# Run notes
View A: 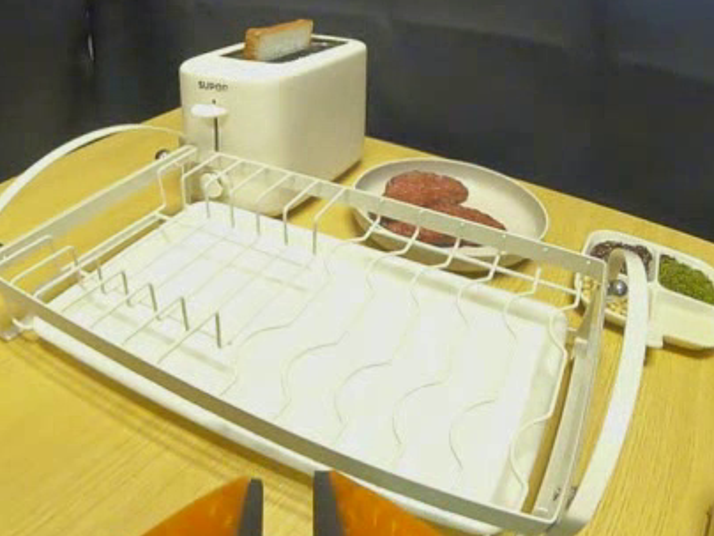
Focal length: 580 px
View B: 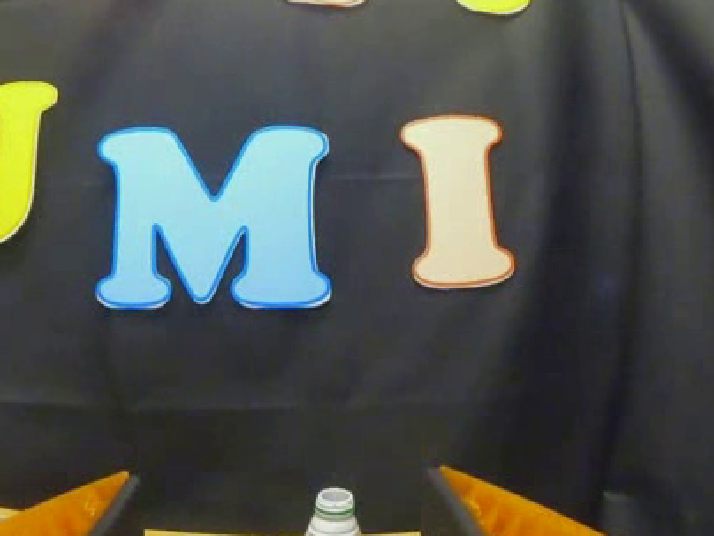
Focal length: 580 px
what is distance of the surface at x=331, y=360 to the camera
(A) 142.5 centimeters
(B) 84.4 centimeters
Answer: B
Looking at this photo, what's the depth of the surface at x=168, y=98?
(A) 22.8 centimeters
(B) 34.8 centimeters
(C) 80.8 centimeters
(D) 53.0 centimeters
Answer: C
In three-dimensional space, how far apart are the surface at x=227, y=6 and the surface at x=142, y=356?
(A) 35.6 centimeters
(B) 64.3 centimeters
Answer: B
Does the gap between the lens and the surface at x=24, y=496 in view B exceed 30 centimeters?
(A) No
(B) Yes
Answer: B
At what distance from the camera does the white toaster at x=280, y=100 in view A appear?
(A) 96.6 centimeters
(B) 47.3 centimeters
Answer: B
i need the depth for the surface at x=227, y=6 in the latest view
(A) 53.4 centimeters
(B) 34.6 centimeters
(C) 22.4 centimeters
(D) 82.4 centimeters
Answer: D
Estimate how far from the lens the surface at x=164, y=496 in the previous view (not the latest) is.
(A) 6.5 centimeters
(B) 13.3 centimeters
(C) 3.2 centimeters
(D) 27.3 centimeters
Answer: D
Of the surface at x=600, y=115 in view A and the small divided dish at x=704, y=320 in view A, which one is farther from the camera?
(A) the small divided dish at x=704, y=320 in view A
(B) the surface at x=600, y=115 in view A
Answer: B
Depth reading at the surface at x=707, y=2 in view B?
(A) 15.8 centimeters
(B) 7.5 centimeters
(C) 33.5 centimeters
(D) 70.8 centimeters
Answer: D
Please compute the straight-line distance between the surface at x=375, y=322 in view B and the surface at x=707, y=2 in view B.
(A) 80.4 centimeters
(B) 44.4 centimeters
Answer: A
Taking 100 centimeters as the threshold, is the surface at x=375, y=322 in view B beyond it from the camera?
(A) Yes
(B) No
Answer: B
